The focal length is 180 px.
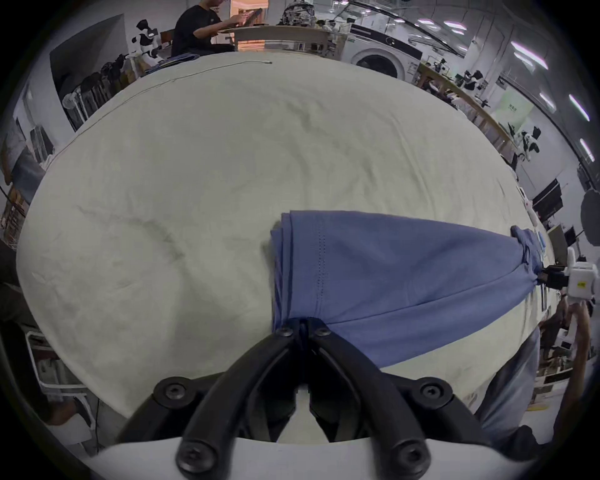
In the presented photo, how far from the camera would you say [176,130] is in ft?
0.559

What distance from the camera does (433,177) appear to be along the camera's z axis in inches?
8.35

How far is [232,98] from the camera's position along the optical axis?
8.44 inches

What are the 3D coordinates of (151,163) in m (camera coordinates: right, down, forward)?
(-0.177, -0.091, 0.150)

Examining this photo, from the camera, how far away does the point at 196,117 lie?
0.606 feet

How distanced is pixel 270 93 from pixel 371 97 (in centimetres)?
23.8

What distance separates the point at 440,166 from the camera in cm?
22.9

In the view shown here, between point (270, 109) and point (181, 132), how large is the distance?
0.127 metres

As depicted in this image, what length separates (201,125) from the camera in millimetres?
179

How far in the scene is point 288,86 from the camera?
25.7 centimetres

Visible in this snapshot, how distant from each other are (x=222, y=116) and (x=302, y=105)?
0.123 metres

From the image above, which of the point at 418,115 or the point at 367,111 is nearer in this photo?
the point at 367,111

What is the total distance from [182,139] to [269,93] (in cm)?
16.9

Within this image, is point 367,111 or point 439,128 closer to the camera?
point 367,111

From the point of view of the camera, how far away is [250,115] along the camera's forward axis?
0.647ft

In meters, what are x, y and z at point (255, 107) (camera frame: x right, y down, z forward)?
(-0.065, -0.194, 0.207)

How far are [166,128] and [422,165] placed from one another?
379mm

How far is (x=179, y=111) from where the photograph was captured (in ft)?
0.621

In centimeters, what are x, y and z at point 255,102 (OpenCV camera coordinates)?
(-6.9, -21.2, 21.4)

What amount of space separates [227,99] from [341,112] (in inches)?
7.31
